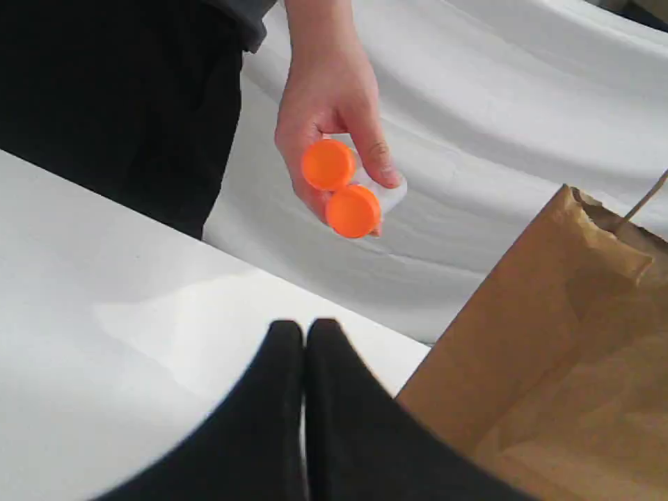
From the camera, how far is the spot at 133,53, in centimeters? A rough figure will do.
67
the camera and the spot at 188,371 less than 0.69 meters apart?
Yep
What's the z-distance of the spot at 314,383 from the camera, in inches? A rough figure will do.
4
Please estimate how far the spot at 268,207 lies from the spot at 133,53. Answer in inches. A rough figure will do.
28
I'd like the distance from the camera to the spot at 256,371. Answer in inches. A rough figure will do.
4
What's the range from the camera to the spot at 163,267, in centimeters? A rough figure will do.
62
